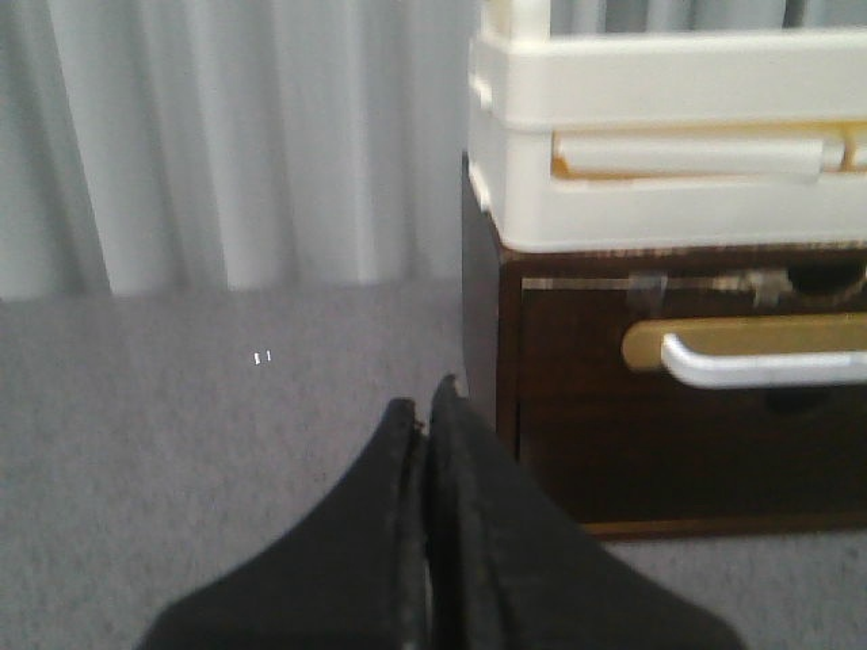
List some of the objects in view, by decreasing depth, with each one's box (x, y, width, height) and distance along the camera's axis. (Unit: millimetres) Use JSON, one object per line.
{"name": "dark brown wooden cabinet", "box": [463, 173, 404, 363], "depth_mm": 391}
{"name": "white plastic drawer unit", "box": [469, 0, 398, 252], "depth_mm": 319}

